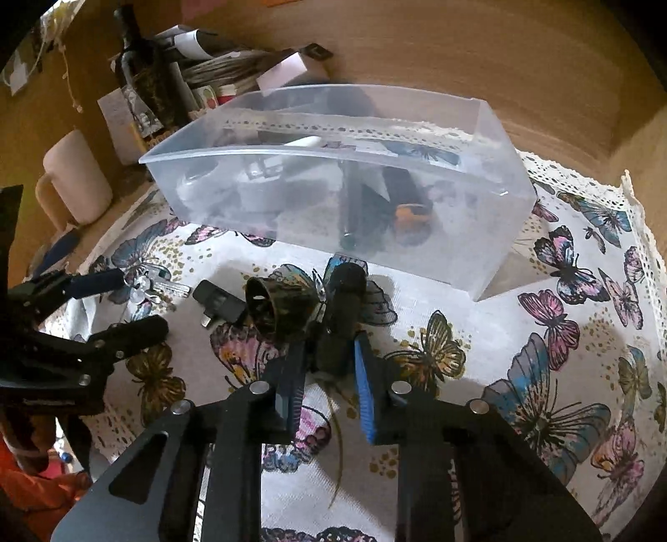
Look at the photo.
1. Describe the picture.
A robot gripper reaches toward small dark objects on a butterfly-patterned cloth, in front of a clear plastic bin, with a mug, a bottle and papers behind.
2. I'm trying to figure out if pixel [205, 279] or pixel [406, 327] is closer to the camera. Which?
Pixel [406, 327].
3. please estimate depth for pixel [444, 355]
Roughly 11.8 cm.
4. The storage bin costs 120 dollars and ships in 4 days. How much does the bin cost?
120 dollars
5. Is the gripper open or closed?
The gripper in front is partly open, with a gap between its fingers.
6. Is the black USB adapter located at [219, 304] nearer the camera than the spot located at [341, 317] is?
No.
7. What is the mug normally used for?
Drinking hot beverages
